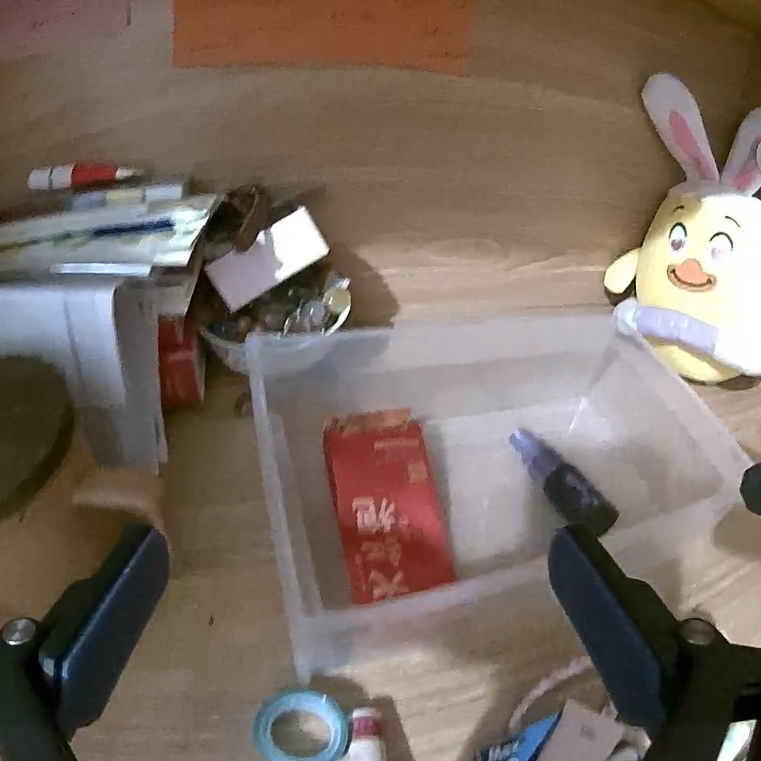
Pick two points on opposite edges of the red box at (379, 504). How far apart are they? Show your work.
Real span ≈ 5.5 cm
Opposite edges: (336, 514), (437, 493)
Apparent span = √((437 - 336)² + (514 - 493)²) = 103 px
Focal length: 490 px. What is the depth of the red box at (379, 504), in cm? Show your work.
Distance from the camera = focal length × real span / apparent span = 490 × 5.5 / 103 = 26.2 cm
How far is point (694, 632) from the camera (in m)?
0.061
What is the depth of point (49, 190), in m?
0.272
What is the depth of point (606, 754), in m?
0.149
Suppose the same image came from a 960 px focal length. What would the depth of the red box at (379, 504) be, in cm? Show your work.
Distance from the camera = focal length × real span / apparent span = 960 × 5.5 / 103 = 51.3 cm
